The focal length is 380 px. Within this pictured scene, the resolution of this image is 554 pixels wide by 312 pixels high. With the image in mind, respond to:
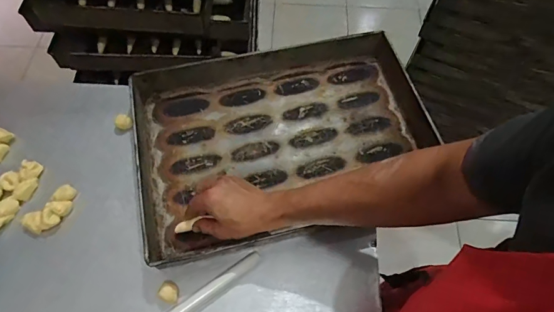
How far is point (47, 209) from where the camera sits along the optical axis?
2.018ft

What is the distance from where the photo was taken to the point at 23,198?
2.109 ft

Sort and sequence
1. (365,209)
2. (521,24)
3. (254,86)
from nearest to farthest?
(365,209)
(254,86)
(521,24)

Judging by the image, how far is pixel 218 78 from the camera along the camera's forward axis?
0.738 m

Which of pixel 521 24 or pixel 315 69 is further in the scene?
pixel 521 24

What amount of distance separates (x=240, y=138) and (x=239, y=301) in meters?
0.282

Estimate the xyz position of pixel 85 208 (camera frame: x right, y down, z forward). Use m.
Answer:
(-0.344, 0.094, 0.675)

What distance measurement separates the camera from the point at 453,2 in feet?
3.253

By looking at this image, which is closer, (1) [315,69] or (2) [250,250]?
(2) [250,250]

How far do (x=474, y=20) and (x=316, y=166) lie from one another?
69.1 cm

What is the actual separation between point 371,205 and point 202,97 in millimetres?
413

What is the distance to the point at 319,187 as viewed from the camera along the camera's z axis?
515mm

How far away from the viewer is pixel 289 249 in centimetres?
60.5

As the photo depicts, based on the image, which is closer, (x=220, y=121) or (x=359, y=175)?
(x=359, y=175)

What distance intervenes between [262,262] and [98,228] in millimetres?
302

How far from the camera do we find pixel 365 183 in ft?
1.552

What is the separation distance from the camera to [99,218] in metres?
0.666

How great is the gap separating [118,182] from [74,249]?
0.133 metres

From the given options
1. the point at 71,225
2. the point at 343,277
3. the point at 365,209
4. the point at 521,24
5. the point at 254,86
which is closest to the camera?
the point at 365,209

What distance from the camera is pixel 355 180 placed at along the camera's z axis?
488 mm

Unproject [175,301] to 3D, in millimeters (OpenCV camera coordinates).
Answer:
(-153, 219, 567)

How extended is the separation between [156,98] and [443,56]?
880 mm

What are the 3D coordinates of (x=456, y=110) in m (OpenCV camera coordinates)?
(0.622, -0.157, 1.301)
